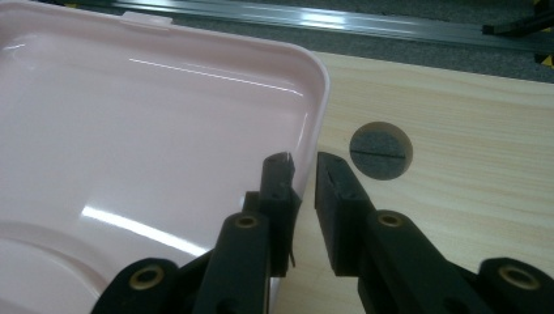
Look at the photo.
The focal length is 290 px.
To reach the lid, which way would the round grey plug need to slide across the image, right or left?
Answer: left
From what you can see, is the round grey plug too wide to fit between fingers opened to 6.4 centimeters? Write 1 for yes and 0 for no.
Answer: 0
